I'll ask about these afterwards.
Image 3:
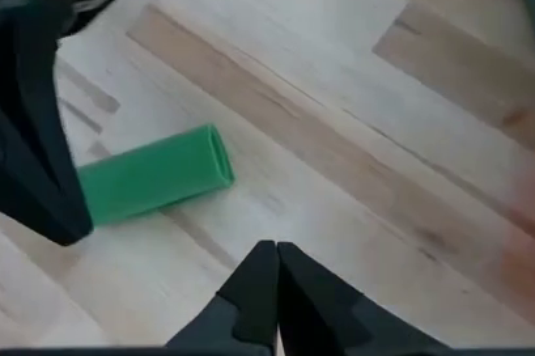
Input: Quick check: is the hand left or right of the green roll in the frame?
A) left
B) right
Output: B)
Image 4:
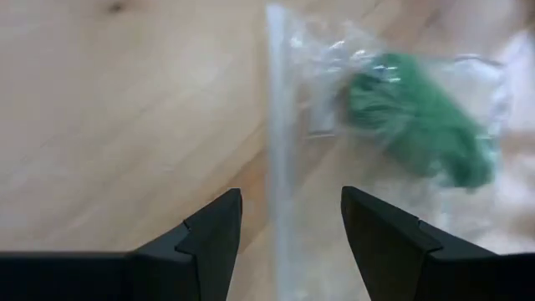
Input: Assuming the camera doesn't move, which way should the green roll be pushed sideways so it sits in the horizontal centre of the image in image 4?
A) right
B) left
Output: B)
